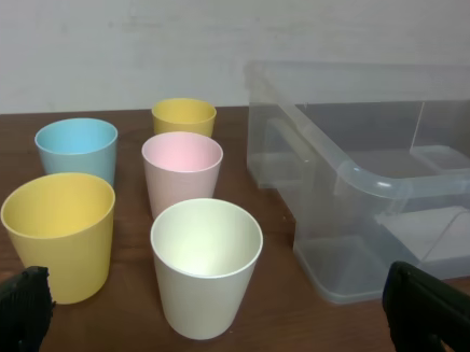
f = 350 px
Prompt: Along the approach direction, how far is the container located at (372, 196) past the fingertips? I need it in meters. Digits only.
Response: 0.122

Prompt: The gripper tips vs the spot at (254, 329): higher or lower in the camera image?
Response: higher

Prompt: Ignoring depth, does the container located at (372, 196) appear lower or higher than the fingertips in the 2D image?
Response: higher

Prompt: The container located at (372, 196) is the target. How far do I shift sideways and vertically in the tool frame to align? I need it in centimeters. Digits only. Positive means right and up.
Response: [+10.6, -4.9]

